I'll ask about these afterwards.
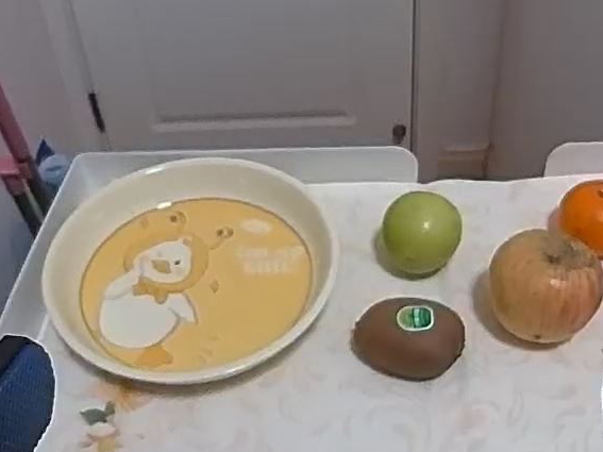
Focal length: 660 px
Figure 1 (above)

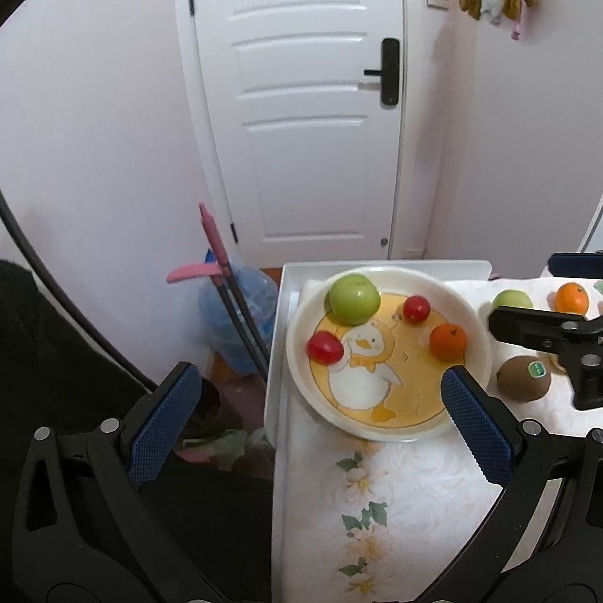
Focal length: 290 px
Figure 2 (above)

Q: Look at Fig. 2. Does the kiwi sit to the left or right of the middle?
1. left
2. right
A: 2. right
